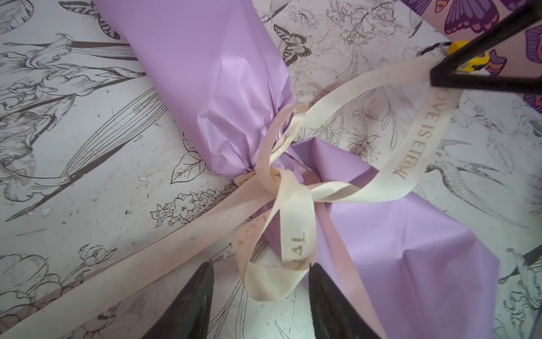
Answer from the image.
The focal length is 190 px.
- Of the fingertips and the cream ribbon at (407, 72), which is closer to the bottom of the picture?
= the fingertips
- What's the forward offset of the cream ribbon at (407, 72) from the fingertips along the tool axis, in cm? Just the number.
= 13.4
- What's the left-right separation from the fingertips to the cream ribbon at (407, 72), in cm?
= right: 14.2
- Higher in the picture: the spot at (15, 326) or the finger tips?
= the finger tips
